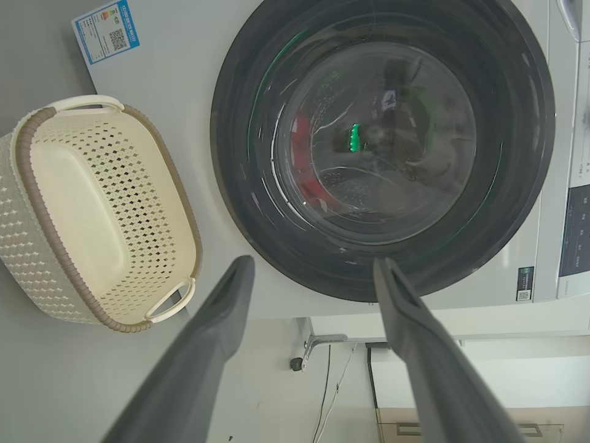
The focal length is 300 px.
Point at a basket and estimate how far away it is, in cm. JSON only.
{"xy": [77, 192], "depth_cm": 43.2}
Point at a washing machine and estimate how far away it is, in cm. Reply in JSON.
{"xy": [402, 130], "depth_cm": 44.8}
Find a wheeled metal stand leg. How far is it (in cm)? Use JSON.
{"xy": [298, 363], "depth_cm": 115.3}
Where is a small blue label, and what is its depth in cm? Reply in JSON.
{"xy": [104, 26], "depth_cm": 41.9}
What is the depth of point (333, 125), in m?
0.475
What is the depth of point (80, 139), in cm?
40.7
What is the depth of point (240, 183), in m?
0.439
